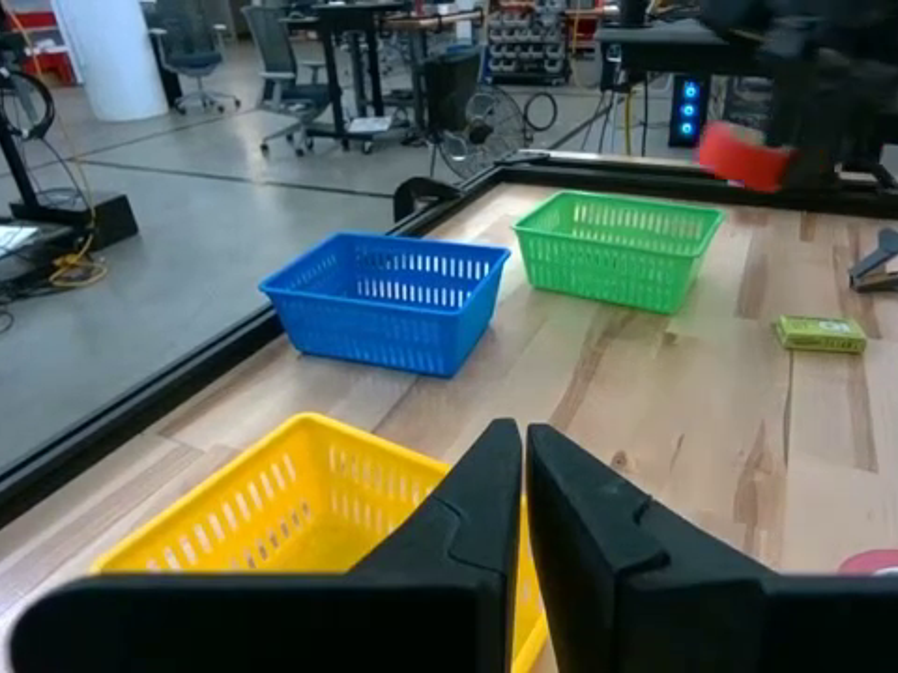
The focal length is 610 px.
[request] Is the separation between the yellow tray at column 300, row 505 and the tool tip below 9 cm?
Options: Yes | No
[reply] No
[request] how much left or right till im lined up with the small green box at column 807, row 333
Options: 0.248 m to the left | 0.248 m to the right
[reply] 0.248 m to the right
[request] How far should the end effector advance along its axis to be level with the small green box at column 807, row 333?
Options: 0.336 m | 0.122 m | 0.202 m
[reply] 0.336 m
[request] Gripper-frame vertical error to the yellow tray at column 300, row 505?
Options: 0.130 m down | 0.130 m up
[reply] 0.130 m down
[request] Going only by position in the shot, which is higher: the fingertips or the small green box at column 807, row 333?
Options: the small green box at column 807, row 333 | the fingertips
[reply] the small green box at column 807, row 333
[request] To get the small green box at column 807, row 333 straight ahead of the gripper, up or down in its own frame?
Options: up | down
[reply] down
